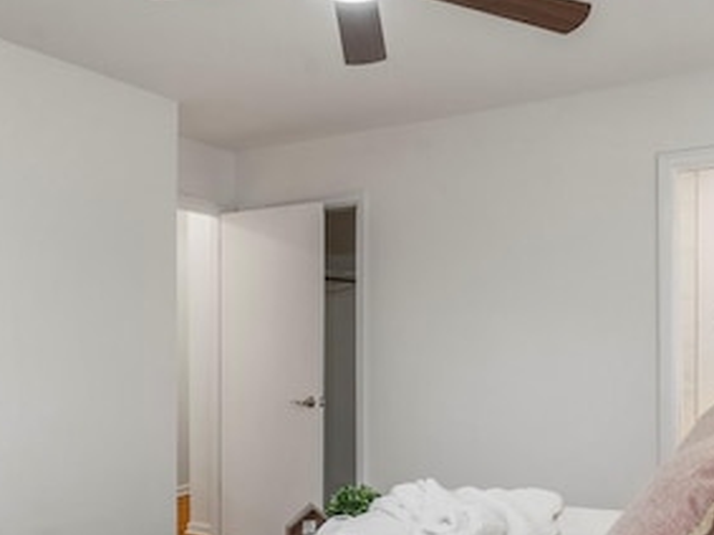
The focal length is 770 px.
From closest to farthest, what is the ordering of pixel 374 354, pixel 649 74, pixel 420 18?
1. pixel 420 18
2. pixel 649 74
3. pixel 374 354

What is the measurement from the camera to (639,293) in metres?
3.60

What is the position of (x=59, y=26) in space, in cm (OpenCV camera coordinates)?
(-115, -91, 311)

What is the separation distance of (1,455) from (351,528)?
5.58 ft

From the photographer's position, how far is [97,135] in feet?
11.8

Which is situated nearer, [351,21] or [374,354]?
[351,21]

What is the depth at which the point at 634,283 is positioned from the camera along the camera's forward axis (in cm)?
362

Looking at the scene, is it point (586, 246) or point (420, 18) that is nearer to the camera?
point (420, 18)

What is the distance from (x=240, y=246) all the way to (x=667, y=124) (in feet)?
8.17

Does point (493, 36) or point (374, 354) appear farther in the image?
point (374, 354)

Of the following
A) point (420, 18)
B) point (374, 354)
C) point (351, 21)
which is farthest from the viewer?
point (374, 354)

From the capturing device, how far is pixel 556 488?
3.74m

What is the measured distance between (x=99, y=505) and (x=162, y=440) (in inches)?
18.6

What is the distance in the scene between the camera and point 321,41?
3238mm

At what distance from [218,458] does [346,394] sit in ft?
3.63

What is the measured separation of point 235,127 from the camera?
4453 mm

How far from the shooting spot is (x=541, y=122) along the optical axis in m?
3.97

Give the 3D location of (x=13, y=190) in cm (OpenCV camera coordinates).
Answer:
(-141, -30, 323)

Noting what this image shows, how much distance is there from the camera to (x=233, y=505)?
4.64 m

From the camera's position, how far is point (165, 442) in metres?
3.79

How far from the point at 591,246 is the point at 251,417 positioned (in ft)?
7.36

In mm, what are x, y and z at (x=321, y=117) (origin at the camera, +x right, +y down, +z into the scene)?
(-187, -789, 4260)

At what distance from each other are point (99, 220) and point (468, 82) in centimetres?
183
